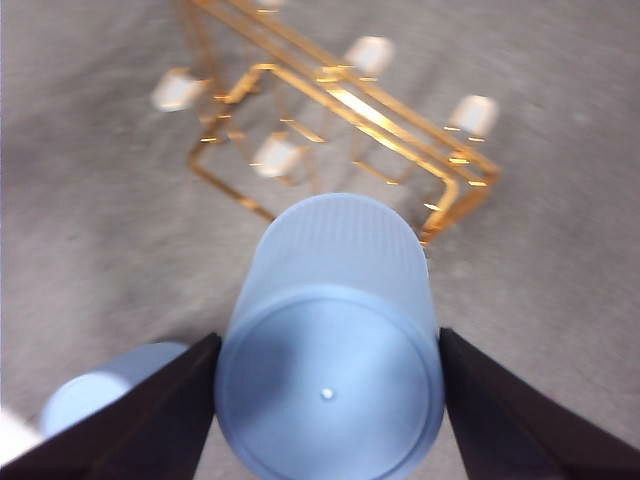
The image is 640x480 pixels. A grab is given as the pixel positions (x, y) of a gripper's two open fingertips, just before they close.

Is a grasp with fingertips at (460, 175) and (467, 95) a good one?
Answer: No

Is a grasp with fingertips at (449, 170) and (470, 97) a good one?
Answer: No

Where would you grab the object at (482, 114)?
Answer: [[434, 119], [486, 146]]

